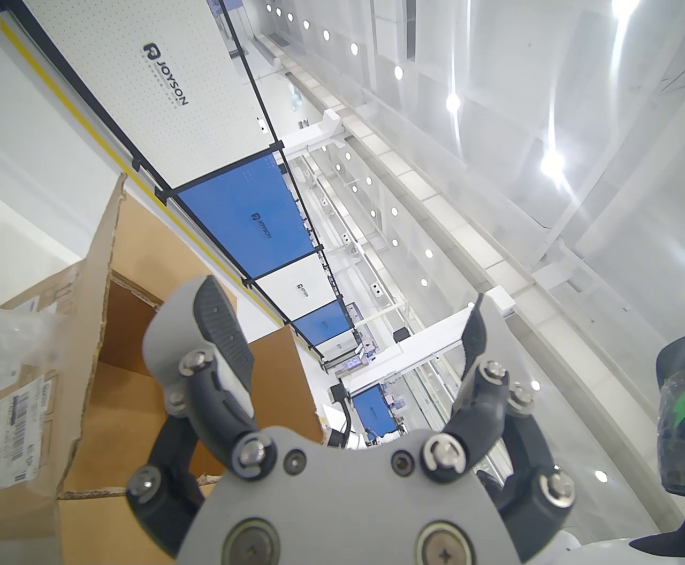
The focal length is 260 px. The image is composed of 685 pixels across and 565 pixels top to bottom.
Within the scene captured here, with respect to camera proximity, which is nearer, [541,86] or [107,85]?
[107,85]

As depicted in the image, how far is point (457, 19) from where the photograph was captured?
151.93 inches

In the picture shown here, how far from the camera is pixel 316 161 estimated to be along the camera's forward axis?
7982 millimetres

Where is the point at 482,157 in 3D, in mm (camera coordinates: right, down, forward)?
(2600, -2442, 4883)

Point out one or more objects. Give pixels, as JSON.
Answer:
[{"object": "box wall", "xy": [134, 327]}]

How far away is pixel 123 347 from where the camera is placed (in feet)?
1.234

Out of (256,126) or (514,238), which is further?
(514,238)

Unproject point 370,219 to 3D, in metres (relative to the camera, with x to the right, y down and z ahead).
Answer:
(0.674, -1.959, 7.922)

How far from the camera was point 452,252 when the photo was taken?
6083 mm

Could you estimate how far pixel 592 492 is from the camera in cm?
416.7

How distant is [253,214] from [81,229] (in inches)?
64.24

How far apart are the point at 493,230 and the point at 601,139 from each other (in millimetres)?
2421

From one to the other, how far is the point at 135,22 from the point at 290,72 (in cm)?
764.9

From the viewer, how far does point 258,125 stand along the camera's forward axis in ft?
7.063

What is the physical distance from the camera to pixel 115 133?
177.0 cm

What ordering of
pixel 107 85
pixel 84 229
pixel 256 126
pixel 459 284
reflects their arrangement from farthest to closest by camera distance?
pixel 459 284
pixel 256 126
pixel 107 85
pixel 84 229

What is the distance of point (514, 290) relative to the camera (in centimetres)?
502.0

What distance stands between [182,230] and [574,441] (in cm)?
711.4
